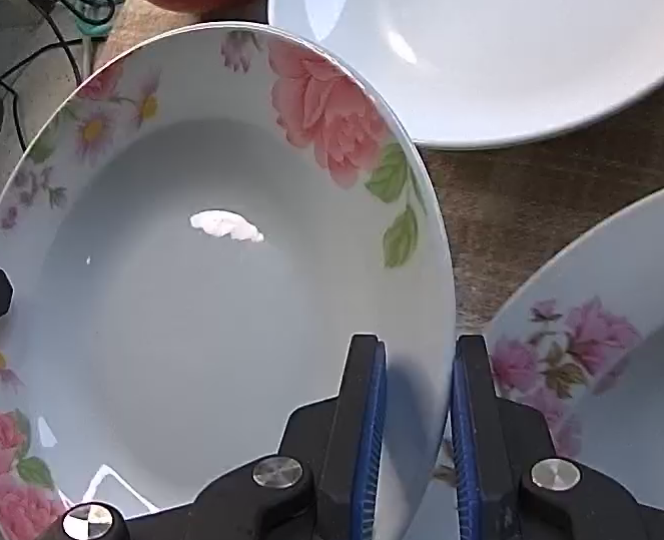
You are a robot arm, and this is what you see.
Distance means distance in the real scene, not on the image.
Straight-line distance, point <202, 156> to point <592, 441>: 13.5 cm.
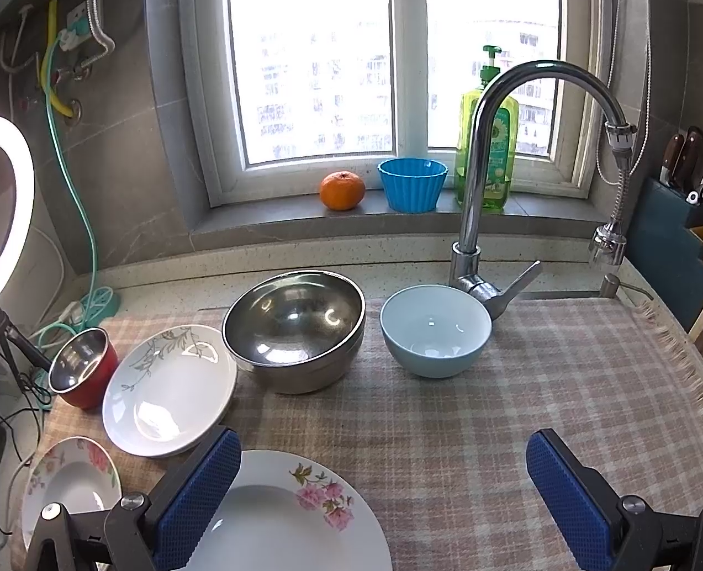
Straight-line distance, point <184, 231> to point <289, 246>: 19.9 cm.
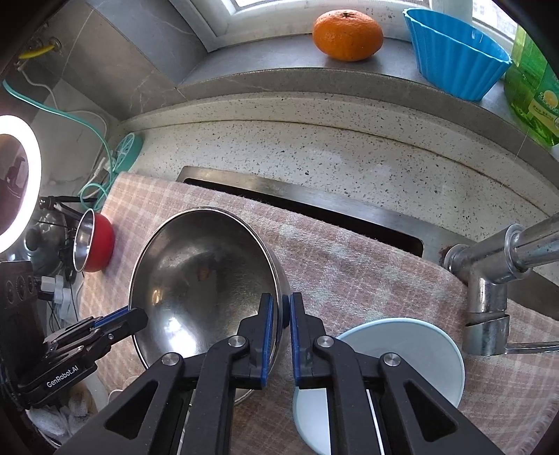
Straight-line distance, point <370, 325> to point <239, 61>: 34.0 cm.
